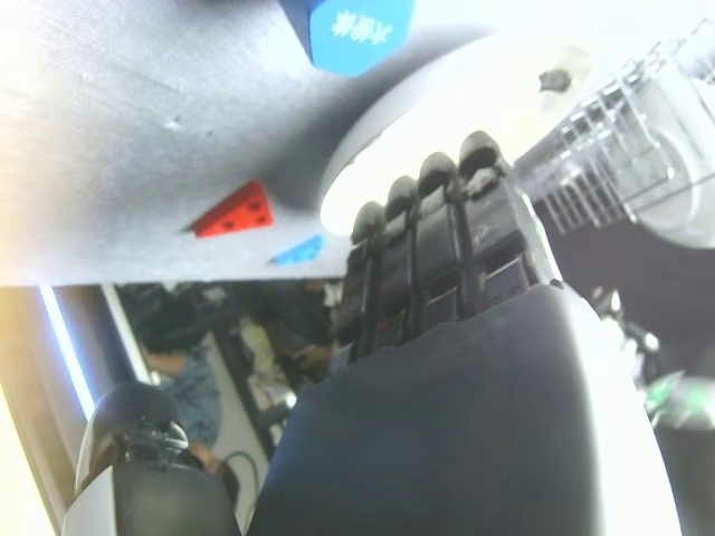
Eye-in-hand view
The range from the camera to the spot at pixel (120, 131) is 0.132 meters.
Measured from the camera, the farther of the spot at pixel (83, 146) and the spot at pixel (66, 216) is the spot at pixel (66, 216).
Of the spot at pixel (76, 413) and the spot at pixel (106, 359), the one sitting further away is the spot at pixel (106, 359).
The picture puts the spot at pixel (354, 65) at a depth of 0.106 meters.
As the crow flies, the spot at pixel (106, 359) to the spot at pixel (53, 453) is 0.124 meters.
